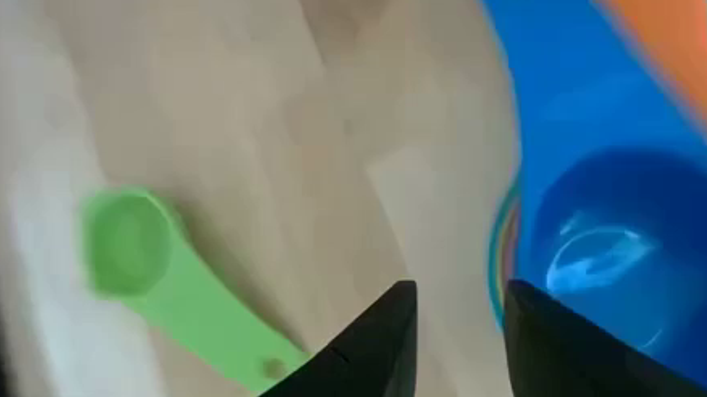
For someone looking through this camera's viewfinder, is the blue cup at pixel (648, 260) on their right or left?
(A) left
(B) right
Answer: B
In the camera's view, which direction should the gripper travel to get farther from the blue cup at pixel (648, 260), left or right?
(A) left
(B) right
Answer: A
